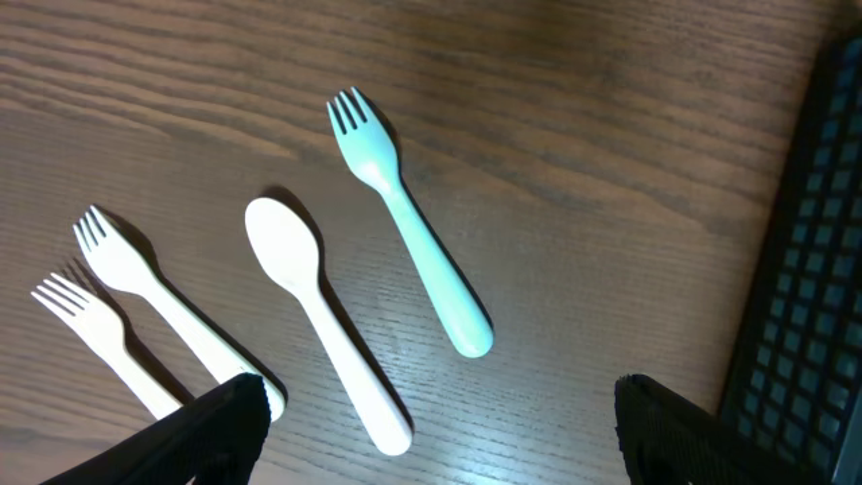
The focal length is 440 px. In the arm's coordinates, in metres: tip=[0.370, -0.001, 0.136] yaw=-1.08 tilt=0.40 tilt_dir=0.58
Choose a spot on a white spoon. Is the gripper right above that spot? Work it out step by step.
White spoon: pixel (279, 233)
Spot straight below the gripper: (443, 290)
Offset right in the picture ≈ -0.089 m
Offset up in the picture ≈ 0.029 m
Picture right, in the arm's axes = (cos(yaw), sin(yaw)) = (cos(-1.08), sin(-1.08)) = (0.471, -0.882)
Picture up, in the arm's axes = (-sin(yaw), cos(yaw)) = (0.882, 0.471)
Move = offset right × picture right + offset up × picture up = -0.089 × (0.471, -0.882) + 0.029 × (0.882, 0.471) = (-0.016, 0.092) m
Goal = tip + move = (0.370, -0.001) + (-0.016, 0.092) = (0.354, 0.091) m
Length of the move = √((-0.016)² + 0.092²) = 0.093 m
Lined up (within 0.02 m)? 0.093 ≥ 0.02, so no
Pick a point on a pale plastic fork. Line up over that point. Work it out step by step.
Pale plastic fork: pixel (367, 146)
Spot straight below the gripper: (443, 290)
Offset right in the picture ≈ -0.041 m
Offset up in the picture ≈ 0.075 m
Picture right, in the arm's axes = (cos(yaw), sin(yaw)) = (cos(-1.08), sin(-1.08)) = (0.471, -0.882)
Picture up, in the arm's axes = (-sin(yaw), cos(yaw)) = (0.882, 0.471)
Move = offset right × picture right + offset up × picture up = -0.041 × (0.471, -0.882) + 0.075 × (0.882, 0.471) = (0.047, 0.071) m
Goal = tip + move = (0.370, -0.001) + (0.047, 0.071) = (0.417, 0.070) m
Length of the move = √(0.047² + 0.071²) = 0.085 m
Lined up before the move (within 0.02 m)? 0.085 ≥ 0.02, so no
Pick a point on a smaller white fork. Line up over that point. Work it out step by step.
Smaller white fork: pixel (78, 309)
Spot straight below the gripper: (443, 290)
Offset right in the picture ≈ -0.211 m
Offset up in the picture ≈ -0.015 m
Picture right, in the arm's axes = (cos(yaw), sin(yaw)) = (cos(-1.08), sin(-1.08)) = (0.471, -0.882)
Picture up, in the arm's axes = (-sin(yaw), cos(yaw)) = (0.882, 0.471)
Move = offset right × picture right + offset up × picture up = -0.211 × (0.471, -0.882) + (-0.015) × (0.882, 0.471) = (-0.113, 0.179) m
Goal = tip + move = (0.370, -0.001) + (-0.113, 0.179) = (0.257, 0.178) m
Length of the move = √((-0.113)² + 0.179²) = 0.212 m
Lined up before the move (within 0.02 m)? 0.212 ≥ 0.02, so no
